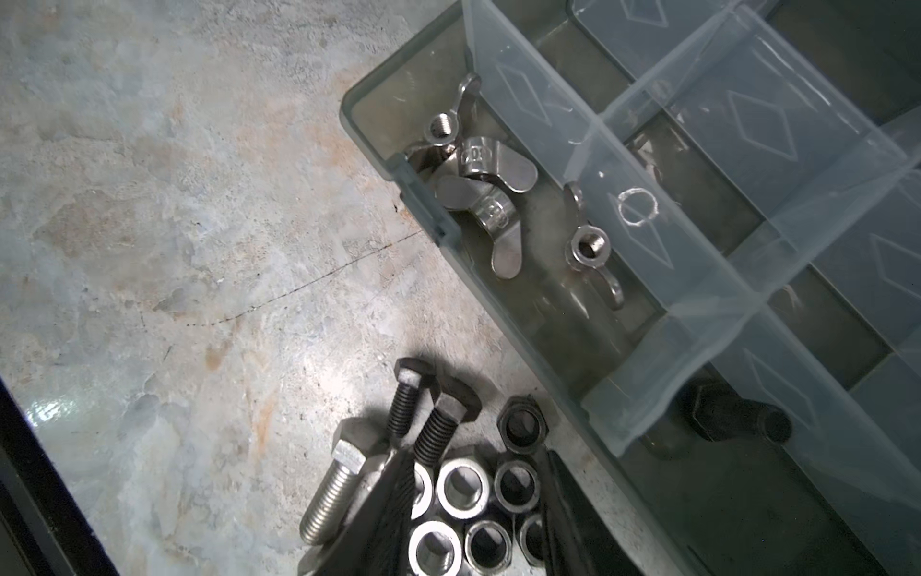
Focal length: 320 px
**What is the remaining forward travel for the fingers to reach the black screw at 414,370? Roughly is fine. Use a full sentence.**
Moving straight along its axis, the tool tip reaches the level of the black screw at 414,370 after 5 centimeters.

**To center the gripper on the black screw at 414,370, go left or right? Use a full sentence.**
Relative to my fingers, the black screw at 414,370 is on my left.

